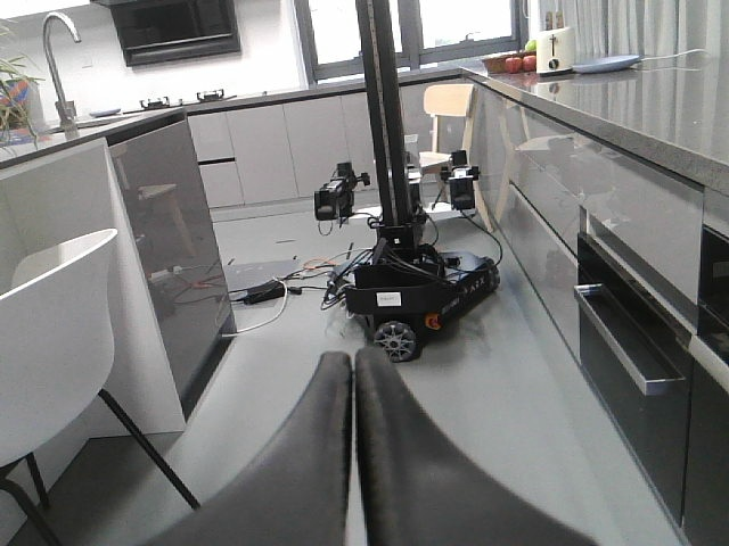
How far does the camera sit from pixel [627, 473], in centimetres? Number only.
133.0
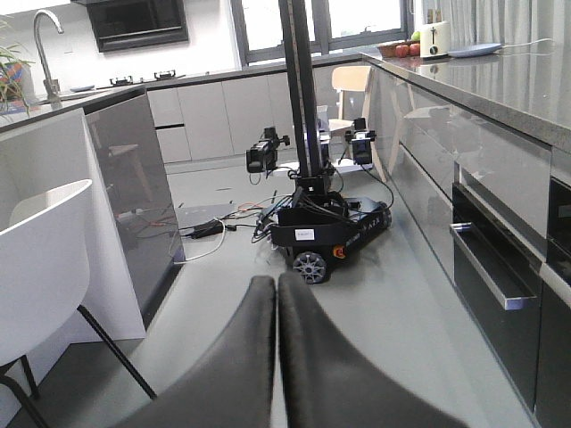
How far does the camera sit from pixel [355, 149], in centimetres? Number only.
202.5
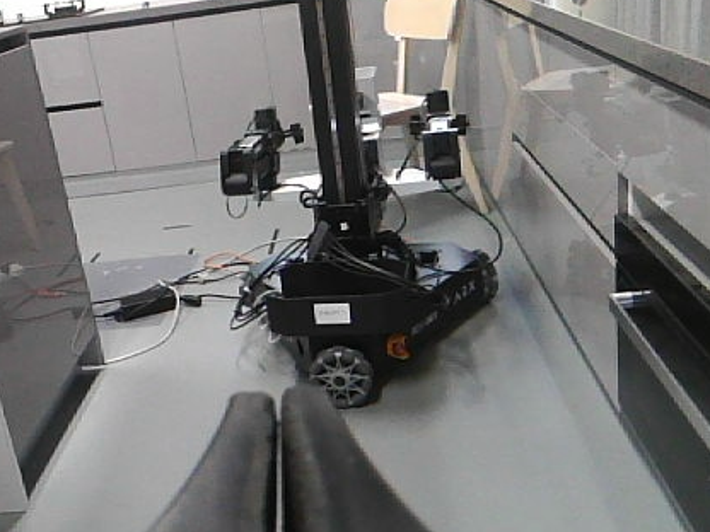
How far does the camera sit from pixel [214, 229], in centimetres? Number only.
339.3
